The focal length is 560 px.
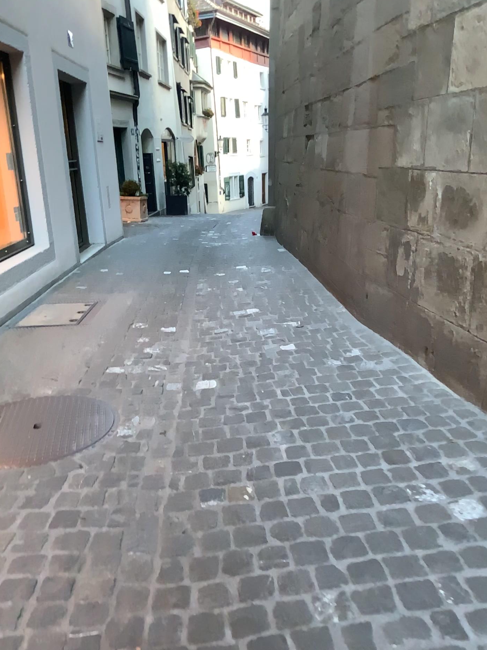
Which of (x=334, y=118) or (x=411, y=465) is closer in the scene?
(x=411, y=465)

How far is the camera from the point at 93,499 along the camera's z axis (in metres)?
2.05

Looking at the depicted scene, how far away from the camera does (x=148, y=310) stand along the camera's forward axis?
442cm

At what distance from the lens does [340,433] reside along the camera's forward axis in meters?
2.40

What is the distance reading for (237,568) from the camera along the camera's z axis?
1.69 meters

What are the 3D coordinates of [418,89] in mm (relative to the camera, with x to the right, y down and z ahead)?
(915, -1225, 2908)

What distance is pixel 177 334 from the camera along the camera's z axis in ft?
12.6

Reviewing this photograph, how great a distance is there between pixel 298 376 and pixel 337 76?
2.63 metres

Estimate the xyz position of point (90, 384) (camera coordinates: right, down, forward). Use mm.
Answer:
(-838, 325, 3091)

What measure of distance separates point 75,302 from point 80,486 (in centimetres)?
275

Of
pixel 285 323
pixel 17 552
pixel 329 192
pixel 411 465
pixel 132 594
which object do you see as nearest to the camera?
pixel 132 594

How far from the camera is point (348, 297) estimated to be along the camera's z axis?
4.25 metres

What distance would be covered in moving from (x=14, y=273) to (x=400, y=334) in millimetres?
2989

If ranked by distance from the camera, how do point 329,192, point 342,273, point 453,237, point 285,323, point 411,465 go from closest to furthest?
1. point 411,465
2. point 453,237
3. point 285,323
4. point 342,273
5. point 329,192

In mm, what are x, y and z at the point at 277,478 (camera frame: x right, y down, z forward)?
(126, 575, 2116)

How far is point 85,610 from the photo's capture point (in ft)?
5.15

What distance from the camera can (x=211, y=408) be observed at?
2.75 m

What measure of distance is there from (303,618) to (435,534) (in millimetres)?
528

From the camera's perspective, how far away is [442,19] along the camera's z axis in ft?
8.67

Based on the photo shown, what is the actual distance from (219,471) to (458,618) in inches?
39.6

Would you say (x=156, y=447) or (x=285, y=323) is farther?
(x=285, y=323)

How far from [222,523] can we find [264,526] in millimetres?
144
